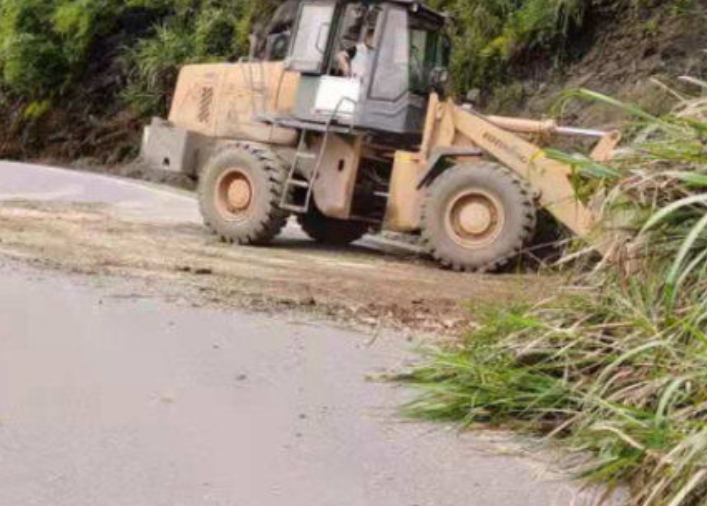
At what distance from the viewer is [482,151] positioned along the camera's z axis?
1556 cm

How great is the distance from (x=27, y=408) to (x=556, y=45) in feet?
46.4

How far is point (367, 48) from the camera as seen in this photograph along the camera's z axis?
16.4 metres

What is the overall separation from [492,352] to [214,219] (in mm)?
9021

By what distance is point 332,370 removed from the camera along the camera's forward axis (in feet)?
30.6

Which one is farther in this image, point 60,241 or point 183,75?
point 183,75

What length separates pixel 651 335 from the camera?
23.3 ft

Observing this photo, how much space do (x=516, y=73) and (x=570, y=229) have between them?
8.14m

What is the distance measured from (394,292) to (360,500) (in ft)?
22.0

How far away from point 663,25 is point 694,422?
45.9 feet

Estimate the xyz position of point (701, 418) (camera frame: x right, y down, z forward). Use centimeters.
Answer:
(131, 62, 609)

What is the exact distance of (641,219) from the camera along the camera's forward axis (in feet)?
25.3

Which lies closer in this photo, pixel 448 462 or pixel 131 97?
pixel 448 462

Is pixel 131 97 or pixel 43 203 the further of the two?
pixel 131 97

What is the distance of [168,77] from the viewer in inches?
1244

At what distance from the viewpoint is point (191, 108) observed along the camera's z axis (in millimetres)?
18603

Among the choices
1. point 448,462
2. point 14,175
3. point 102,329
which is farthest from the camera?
point 14,175

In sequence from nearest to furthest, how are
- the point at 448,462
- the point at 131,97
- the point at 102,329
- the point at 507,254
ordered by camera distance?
the point at 448,462 → the point at 102,329 → the point at 507,254 → the point at 131,97

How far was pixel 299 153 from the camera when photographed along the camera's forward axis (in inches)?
664

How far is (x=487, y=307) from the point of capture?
889 centimetres

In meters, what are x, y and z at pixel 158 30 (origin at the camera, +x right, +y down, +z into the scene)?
(-4.04, -4.60, 32.44)

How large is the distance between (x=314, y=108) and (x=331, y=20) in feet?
3.11

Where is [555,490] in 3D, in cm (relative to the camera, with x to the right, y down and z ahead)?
(84, 99, 679)
